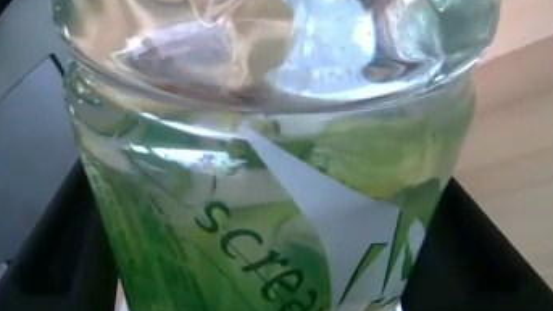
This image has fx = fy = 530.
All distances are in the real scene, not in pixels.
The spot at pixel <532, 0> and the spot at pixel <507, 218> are 12 inches apart.
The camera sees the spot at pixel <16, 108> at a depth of 40 inches.
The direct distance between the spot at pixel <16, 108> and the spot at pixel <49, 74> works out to 5 inches.
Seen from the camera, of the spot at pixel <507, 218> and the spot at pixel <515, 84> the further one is the spot at pixel <515, 84>.
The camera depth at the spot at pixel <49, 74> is 37 inches.
